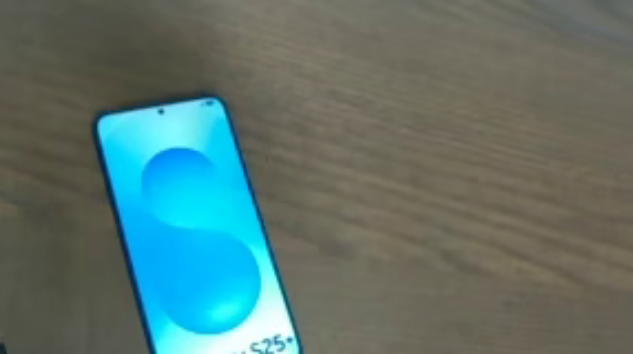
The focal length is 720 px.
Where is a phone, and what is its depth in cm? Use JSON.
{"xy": [211, 297], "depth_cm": 36.8}
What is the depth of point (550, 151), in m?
0.510
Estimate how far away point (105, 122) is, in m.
0.384
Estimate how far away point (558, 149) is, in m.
0.515
